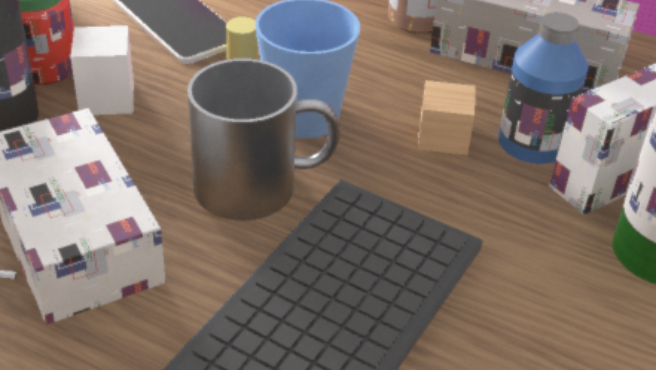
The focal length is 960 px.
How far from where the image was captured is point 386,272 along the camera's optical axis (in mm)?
721

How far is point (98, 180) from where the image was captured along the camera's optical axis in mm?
717

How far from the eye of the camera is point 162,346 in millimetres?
675

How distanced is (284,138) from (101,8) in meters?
0.374

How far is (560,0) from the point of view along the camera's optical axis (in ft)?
3.027

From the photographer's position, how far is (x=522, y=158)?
84.8 centimetres

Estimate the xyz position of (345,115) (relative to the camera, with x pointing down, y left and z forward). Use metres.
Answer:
(-0.065, -0.016, 0.890)

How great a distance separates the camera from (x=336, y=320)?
0.679 metres

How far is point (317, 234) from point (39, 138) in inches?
9.12

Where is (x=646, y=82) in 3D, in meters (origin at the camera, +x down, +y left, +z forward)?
(-0.084, -0.260, 0.784)

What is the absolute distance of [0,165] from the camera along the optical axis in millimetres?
724

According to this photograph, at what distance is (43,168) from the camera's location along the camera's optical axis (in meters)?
0.724
